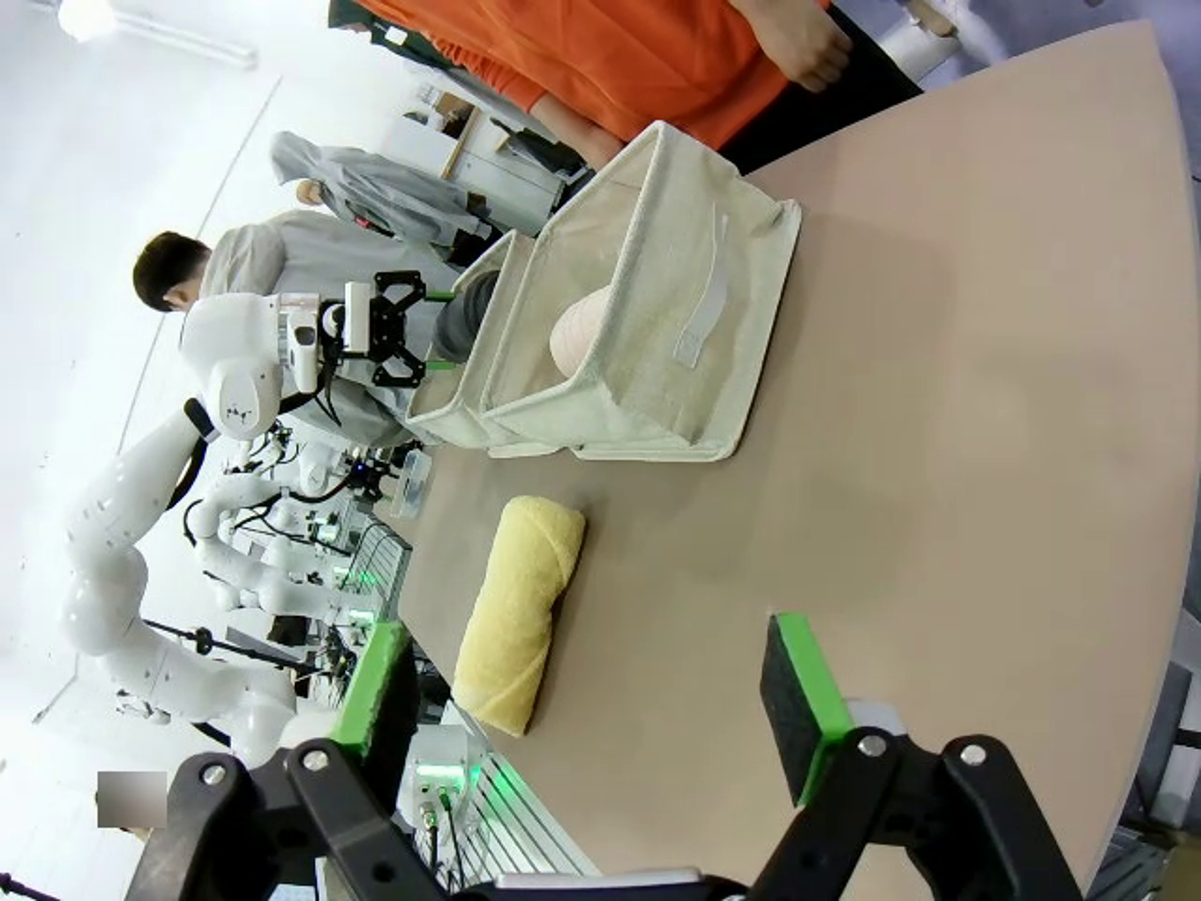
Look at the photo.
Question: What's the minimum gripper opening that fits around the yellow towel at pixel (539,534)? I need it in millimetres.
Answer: I'd put it at 71 mm.

